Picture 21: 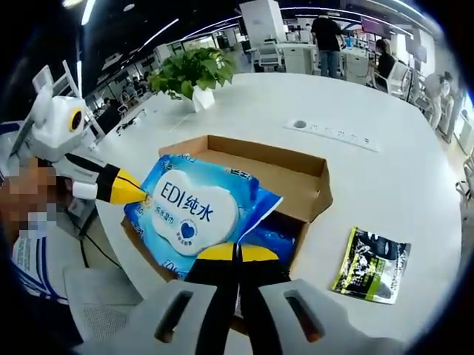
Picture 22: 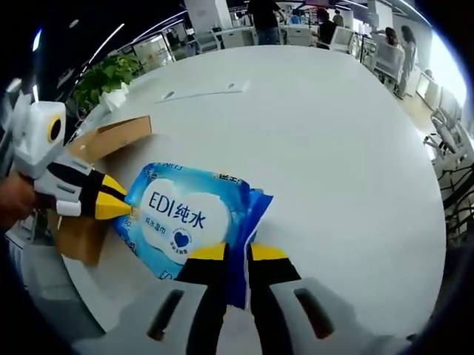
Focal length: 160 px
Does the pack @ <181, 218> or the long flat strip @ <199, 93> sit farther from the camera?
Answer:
The long flat strip is more distant.
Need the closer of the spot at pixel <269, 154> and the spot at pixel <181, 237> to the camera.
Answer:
The spot at pixel <181, 237>.
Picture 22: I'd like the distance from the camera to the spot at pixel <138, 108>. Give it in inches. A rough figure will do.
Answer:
Looks like 17 in.
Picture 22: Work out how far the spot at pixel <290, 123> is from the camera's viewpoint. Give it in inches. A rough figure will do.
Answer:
Somewhere near 9 in.
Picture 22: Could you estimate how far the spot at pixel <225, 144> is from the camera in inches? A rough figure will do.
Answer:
The camera is 9 in from the spot at pixel <225, 144>.
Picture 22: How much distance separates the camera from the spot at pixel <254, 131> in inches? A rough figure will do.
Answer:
The camera is 9 in from the spot at pixel <254, 131>.
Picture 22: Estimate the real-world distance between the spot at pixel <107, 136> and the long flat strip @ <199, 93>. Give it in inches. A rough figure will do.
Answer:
About 10 in.
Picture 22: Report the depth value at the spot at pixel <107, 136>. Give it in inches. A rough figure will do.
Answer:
I'd say 7 in.
